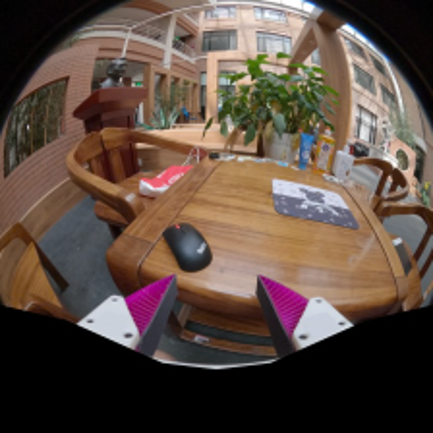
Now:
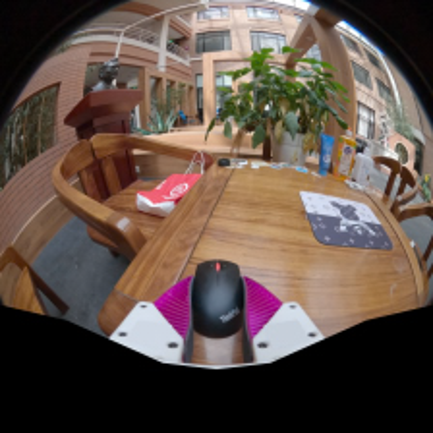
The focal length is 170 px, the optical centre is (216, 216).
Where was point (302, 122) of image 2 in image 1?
[292, 123]
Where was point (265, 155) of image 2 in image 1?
[259, 153]
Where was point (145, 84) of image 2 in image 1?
[150, 80]
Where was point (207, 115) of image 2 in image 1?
[209, 112]
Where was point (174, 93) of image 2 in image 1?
[178, 90]
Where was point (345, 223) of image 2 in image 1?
[307, 203]
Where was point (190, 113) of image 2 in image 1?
[193, 110]
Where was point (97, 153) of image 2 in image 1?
[106, 145]
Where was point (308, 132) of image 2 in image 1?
[297, 132]
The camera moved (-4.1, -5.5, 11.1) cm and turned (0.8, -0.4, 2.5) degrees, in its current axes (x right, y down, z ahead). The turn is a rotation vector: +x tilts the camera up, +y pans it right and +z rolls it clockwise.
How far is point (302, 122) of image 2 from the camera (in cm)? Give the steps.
In image 1: (292, 123)
Lens distortion: too large to triangulate
Depth by eye ≈ 84.1 cm
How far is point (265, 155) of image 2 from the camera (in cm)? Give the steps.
In image 1: (259, 153)
Lens distortion: too large to triangulate
Depth by eye ≈ 130.5 cm
